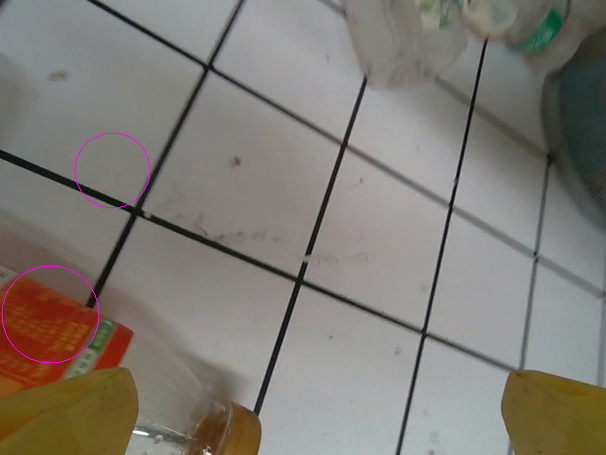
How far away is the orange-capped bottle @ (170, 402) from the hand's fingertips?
138mm.

